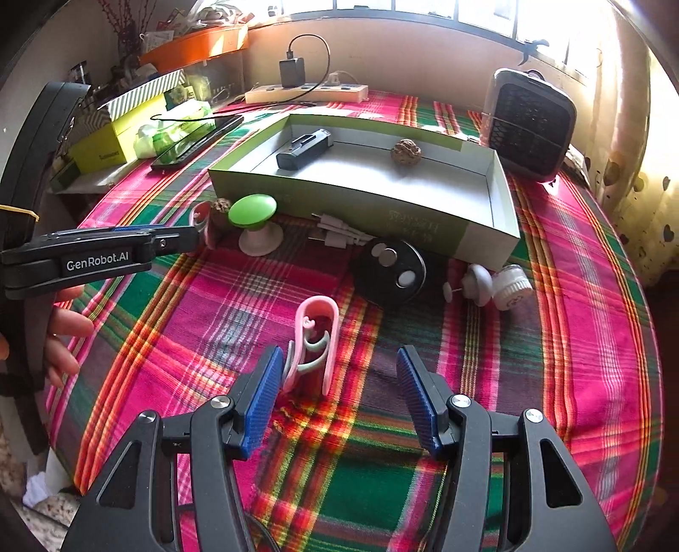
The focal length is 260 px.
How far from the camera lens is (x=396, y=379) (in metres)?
0.124

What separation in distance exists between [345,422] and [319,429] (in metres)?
0.013

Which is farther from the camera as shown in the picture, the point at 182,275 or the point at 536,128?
the point at 536,128

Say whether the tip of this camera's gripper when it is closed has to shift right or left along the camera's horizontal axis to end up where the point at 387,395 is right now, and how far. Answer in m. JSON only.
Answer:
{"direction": "right", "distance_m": 0.023}

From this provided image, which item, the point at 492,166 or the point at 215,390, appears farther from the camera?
the point at 492,166

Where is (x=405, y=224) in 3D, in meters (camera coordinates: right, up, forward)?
(0.044, 0.039, 0.161)

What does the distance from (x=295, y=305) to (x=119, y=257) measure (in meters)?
0.100

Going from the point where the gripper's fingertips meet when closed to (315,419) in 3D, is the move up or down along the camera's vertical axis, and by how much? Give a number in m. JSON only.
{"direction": "down", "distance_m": 0.028}

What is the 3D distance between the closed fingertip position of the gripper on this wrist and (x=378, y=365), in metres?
0.021

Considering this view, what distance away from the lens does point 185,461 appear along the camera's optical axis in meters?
0.096

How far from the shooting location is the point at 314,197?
0.171 metres

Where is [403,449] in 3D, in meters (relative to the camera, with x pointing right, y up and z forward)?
(0.031, -0.077, 0.102)

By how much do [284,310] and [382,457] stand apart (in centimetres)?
9.6

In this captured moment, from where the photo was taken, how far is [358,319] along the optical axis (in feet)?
0.476

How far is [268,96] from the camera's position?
0.419m

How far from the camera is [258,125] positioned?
0.332 m

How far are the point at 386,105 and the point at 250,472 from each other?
53.1 centimetres

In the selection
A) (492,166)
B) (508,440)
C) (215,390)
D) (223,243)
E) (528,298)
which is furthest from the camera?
(492,166)

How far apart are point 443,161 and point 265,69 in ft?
1.918

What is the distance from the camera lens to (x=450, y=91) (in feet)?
1.402

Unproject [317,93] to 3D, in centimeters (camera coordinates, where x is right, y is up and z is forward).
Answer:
(-3.7, 35.9, 39.3)

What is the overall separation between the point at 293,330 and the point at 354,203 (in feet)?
0.288

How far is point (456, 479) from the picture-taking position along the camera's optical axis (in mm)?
45

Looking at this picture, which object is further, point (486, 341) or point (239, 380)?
point (486, 341)

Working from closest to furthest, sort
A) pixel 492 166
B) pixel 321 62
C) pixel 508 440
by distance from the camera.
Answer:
pixel 508 440 < pixel 492 166 < pixel 321 62

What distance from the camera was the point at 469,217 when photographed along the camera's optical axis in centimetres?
19.4

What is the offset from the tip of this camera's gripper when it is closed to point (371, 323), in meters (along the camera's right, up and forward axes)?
(0.018, 0.015, 0.014)
